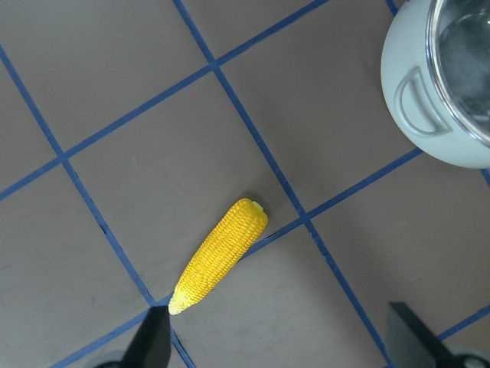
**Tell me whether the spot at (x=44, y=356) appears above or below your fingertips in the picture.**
In the picture, the spot at (x=44, y=356) is below the fingertips.

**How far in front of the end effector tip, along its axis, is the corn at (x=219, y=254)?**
0.272 meters or so.

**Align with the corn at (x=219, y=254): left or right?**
Left for the corn at (x=219, y=254).

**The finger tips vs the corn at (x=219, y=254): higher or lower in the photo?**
In the photo, the finger tips appear lower than the corn at (x=219, y=254).

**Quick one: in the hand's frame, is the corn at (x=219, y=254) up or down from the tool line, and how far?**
It's 0.058 meters down in the gripper's frame.

